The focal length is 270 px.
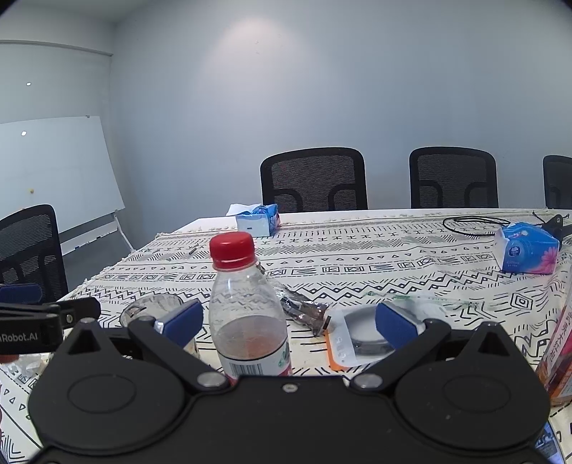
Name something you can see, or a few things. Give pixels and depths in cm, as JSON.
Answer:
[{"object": "bottle", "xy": [250, 311], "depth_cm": 19.3}, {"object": "smooth red plastic cap", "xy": [232, 250], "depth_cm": 19.0}]

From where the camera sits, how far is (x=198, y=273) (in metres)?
0.60

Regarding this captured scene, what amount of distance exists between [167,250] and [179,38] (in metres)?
2.05

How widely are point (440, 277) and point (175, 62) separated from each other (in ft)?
7.81

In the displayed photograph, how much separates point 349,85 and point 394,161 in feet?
1.97

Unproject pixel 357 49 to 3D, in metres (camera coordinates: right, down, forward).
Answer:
(0.486, -1.268, 1.498)

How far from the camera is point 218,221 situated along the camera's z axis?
1.07 meters

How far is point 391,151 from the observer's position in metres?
1.64

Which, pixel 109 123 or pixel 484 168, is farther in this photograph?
pixel 109 123

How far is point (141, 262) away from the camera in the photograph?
0.72 m

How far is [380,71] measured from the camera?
1.51 meters

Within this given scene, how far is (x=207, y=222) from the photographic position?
3.567ft

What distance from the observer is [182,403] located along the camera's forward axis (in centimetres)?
4.6

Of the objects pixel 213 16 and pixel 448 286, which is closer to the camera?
pixel 448 286

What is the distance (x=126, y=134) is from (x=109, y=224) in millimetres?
857

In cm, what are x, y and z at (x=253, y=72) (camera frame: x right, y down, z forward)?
(-23.7, -116.4, 171.2)

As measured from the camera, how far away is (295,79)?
1.66 m

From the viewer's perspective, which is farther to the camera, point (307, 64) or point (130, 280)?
point (307, 64)
